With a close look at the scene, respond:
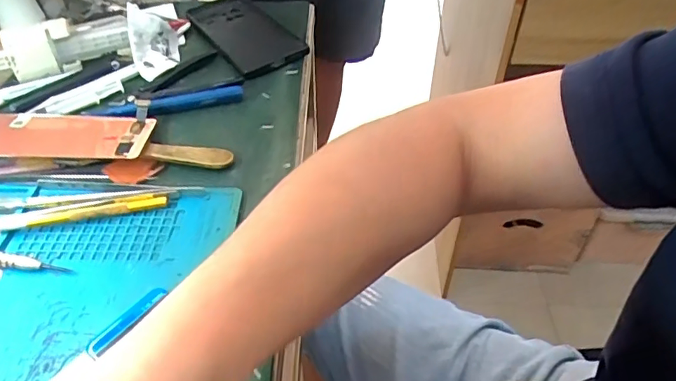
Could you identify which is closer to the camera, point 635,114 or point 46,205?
point 635,114

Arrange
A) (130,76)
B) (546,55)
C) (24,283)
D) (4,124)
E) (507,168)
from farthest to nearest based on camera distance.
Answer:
(546,55) → (130,76) → (4,124) → (24,283) → (507,168)

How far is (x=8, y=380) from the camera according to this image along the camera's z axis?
0.904 ft

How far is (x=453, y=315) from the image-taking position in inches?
22.84

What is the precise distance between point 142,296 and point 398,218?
0.170 m

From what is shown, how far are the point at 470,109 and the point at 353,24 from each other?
2.622 ft

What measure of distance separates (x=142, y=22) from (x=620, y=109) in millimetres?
439

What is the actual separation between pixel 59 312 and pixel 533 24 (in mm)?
687

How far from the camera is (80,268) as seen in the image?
0.332 metres

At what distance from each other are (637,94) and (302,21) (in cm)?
43.0

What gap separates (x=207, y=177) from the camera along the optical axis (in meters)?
0.390

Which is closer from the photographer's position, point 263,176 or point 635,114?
point 635,114

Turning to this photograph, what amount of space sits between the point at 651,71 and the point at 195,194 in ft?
0.965

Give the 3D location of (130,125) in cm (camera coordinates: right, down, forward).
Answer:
(-17.9, -5.5, 42.8)

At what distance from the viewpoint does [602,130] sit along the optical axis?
257 mm

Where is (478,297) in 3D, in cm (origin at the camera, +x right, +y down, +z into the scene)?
(33.7, 25.9, 123.6)

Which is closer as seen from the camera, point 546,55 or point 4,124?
point 4,124

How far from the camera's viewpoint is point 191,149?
16.06 inches

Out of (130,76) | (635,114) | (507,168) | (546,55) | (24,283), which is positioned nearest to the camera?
(635,114)

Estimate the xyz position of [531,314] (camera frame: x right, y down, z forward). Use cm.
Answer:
(45.1, 29.0, 120.4)

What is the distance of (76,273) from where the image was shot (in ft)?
1.076

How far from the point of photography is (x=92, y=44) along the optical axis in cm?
50.6

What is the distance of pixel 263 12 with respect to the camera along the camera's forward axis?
58.4 cm
